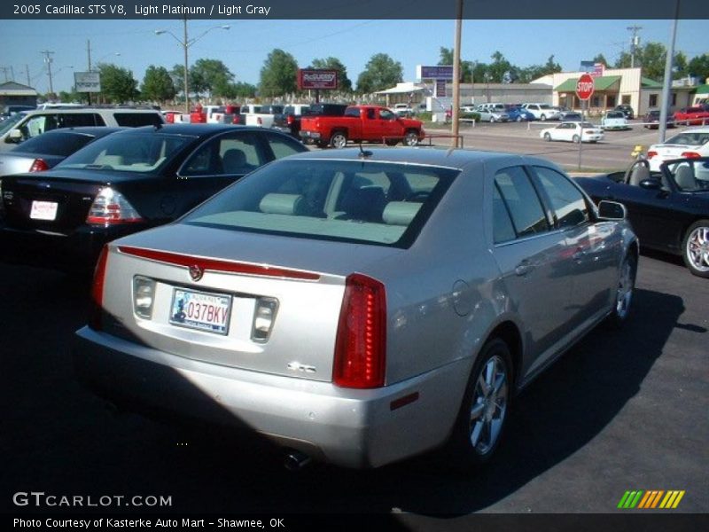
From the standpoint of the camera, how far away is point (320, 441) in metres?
2.93

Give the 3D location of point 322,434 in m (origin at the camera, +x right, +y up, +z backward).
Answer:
(-0.13, -0.67, -2.92)

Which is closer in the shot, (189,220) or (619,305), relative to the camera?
(189,220)

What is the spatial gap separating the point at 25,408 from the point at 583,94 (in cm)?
1912

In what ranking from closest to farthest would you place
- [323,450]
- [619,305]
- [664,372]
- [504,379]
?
[323,450] → [504,379] → [664,372] → [619,305]

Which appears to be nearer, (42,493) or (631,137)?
(42,493)

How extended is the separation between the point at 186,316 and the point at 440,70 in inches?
3080

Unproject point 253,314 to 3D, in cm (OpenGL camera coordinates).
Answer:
(-43, -20, -309)

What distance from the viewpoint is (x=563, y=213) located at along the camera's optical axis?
4.94 meters

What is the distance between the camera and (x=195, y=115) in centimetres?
3881

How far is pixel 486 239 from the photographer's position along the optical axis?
3.79m

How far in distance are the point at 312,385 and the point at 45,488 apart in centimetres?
151

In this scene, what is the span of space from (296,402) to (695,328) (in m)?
4.82

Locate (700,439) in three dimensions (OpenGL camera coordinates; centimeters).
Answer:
(202, -101, -426)

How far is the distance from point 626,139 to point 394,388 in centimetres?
4817

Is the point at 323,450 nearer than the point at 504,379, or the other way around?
the point at 323,450

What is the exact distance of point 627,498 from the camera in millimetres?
3584

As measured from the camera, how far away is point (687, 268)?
9.12m

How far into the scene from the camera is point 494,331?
3.73 metres

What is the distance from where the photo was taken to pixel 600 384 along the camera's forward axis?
508 centimetres

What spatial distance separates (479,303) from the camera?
3.53m

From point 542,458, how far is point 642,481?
0.51 m

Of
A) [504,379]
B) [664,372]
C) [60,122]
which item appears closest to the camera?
[504,379]
